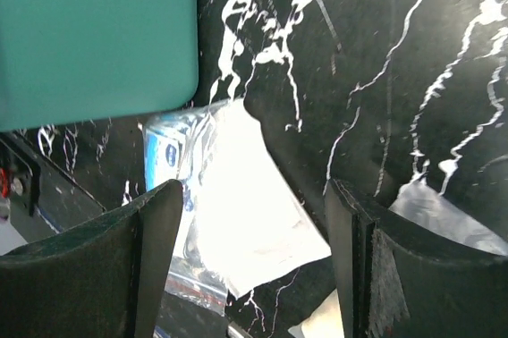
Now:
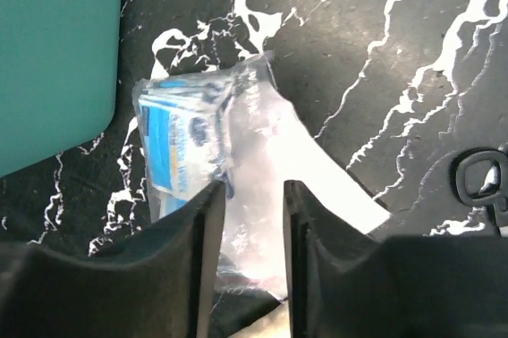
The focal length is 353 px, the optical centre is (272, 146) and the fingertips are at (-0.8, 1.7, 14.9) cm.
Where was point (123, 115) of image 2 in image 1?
[206, 83]
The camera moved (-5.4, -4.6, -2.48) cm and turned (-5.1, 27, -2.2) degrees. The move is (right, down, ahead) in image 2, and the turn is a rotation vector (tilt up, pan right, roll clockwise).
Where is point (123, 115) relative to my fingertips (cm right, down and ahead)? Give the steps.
In image 1: (206, 83)
Lens distortion: small
With the camera's turn undone = (206, 83) rotated by (5.1, -27, 2.2) degrees = (0, 23)
Shift in x = 0 − 123 = -123 px
Pixels from centre = 0 − 272 = -272 px
Depth = (focal length × move right − pixels from centre × move ahead) ÷ shift = (353 × (-5.4) − (-272) × (-2.48)) ÷ (-123) = (-1906.2 − 674.56) ÷ (-123) = -2580.76 ÷ (-123) = 21.0 cm
Right of the camera = (x − centre x) × depth ÷ focal length = (123 − 272) × 21.0 ÷ 353 = -8.9 cm
Down from the camera = (y − centre y) × depth ÷ focal length = (115 − 146) × 21.0 ÷ 353 = -1.8 cm
Offset = (right, down, depth) − fingertips = (-8.9, -1.8, 21.0) − (-0.8, 1.7, 14.9) = (-8.1, -3.5, 6.1) cm
Is that point where the fingertips would close? no
